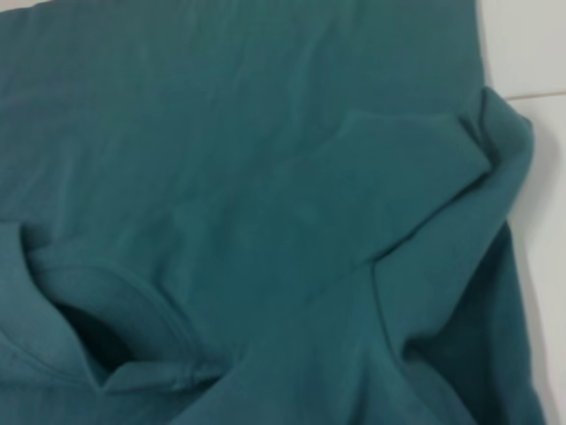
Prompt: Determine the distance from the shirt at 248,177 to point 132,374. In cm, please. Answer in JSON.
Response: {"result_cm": 11.8}

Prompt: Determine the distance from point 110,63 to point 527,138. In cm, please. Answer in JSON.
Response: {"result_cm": 29.9}

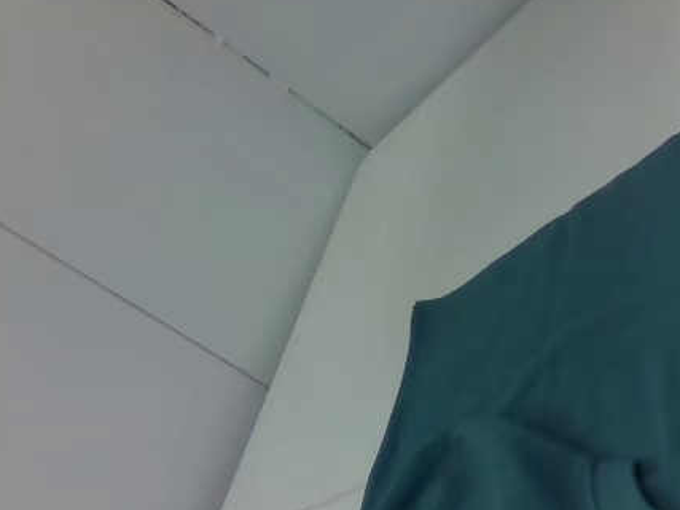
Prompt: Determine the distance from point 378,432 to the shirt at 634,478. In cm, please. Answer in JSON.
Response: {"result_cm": 32.4}

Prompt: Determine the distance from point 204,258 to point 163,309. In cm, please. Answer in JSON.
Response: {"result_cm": 9.3}

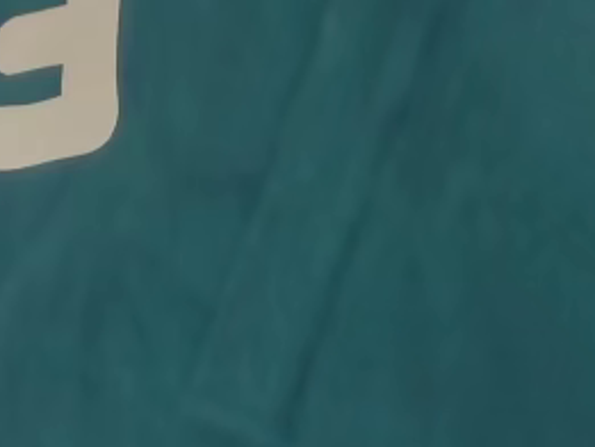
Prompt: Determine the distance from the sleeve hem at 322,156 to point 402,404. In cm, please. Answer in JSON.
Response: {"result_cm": 4.8}

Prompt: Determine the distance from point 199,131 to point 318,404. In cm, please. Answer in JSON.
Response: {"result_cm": 6.0}

